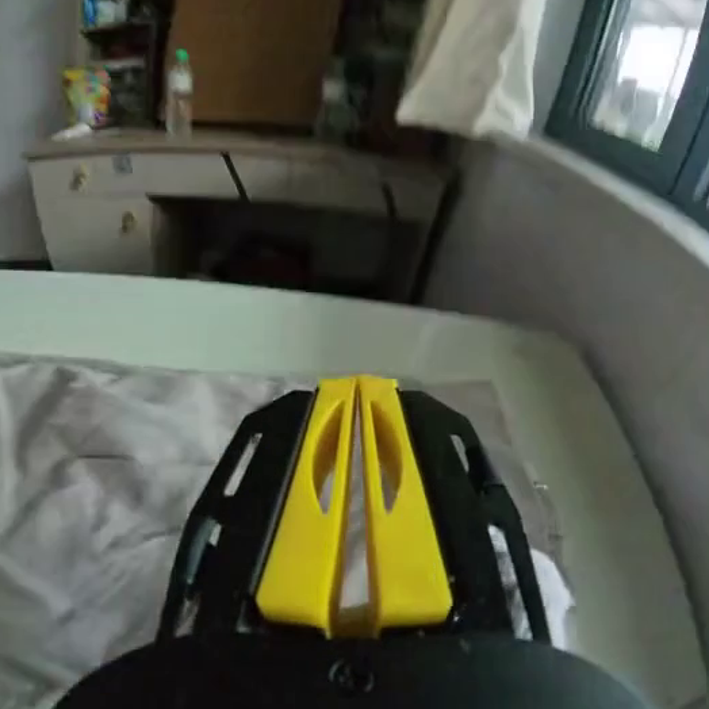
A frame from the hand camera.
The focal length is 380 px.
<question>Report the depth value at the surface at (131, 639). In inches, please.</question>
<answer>About 5.7 in from the camera.</answer>
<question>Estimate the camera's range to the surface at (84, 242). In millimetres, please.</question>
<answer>Roughly 1198 mm.</answer>
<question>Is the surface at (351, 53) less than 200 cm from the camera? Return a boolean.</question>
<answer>true</answer>
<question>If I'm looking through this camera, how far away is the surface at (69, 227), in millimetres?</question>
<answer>The surface at (69, 227) sits about 1152 mm away.</answer>
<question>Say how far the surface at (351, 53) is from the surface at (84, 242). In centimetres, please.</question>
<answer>116.3 cm or so.</answer>
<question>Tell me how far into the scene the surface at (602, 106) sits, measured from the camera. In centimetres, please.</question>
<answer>I'd say 98.7 cm.</answer>
